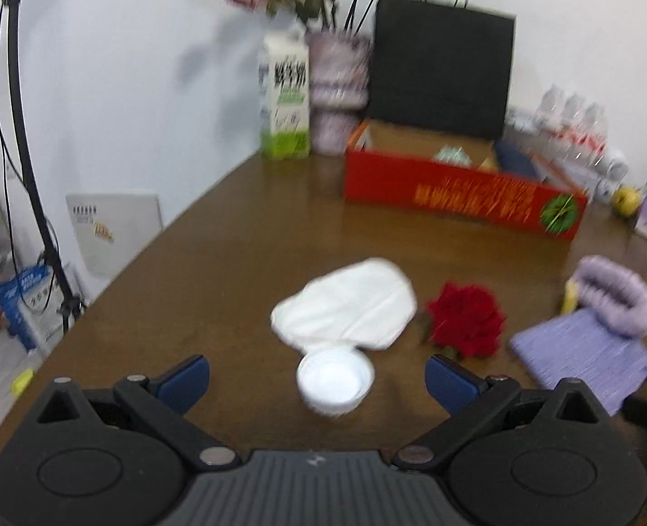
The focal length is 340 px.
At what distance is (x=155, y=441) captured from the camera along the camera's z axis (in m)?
0.057

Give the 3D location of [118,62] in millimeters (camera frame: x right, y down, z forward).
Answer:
(-541, -538, 662)

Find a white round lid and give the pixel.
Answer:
(335, 387)

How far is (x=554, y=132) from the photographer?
0.499m

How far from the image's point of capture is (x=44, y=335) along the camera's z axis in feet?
3.038

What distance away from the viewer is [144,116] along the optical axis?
0.742 m

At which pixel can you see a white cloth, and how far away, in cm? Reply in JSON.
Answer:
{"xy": [346, 305], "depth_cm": 23.7}

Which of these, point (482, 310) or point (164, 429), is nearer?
point (164, 429)

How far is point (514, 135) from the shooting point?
550 millimetres

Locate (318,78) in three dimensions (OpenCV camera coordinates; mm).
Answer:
(-8, -328, 540)

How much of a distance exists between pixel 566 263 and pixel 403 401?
0.293 meters

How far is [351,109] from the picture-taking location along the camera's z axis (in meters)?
0.579

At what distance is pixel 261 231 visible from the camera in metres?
0.352

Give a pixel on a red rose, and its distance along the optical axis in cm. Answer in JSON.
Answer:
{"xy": [464, 318], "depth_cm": 20.5}

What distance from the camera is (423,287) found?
0.918 ft

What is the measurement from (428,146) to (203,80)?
0.532 meters

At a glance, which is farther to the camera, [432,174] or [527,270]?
[432,174]

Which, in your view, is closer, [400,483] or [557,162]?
[400,483]

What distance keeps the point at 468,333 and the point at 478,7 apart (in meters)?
0.694

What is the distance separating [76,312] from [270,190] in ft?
1.855
